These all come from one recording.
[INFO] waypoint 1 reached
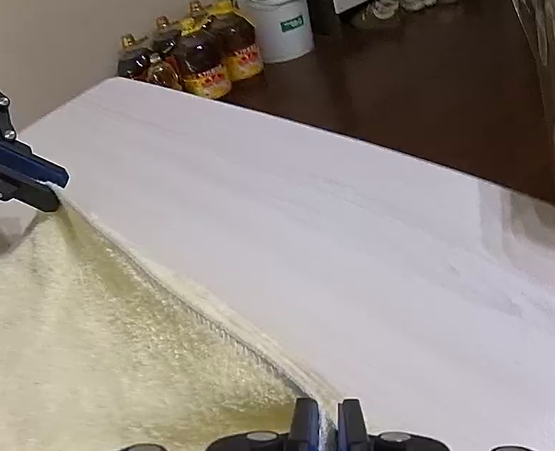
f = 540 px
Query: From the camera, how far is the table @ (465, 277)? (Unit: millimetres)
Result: Roughly 235 mm.
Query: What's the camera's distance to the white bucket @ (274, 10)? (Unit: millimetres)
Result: Roughly 1973 mm.
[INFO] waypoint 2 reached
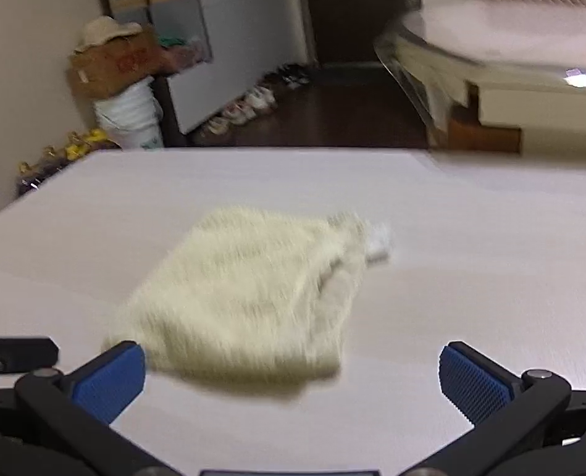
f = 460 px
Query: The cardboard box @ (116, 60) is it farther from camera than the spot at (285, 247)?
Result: Yes.
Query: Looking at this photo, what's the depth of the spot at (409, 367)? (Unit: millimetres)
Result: Roughly 220 mm.
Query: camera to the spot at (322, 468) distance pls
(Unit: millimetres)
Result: Roughly 180 mm.
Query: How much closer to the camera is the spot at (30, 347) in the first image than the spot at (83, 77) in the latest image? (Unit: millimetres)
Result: 1605 mm.
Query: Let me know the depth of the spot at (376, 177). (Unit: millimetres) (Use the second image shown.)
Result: Roughly 403 mm.
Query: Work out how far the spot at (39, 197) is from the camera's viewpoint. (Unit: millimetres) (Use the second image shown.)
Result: Roughly 511 mm.
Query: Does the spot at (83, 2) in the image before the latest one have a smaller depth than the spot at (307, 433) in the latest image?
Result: No.
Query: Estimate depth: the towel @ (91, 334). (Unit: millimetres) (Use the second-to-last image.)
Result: Roughly 254 mm.
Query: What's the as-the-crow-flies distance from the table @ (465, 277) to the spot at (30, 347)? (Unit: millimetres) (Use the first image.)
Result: Roughly 224 mm.
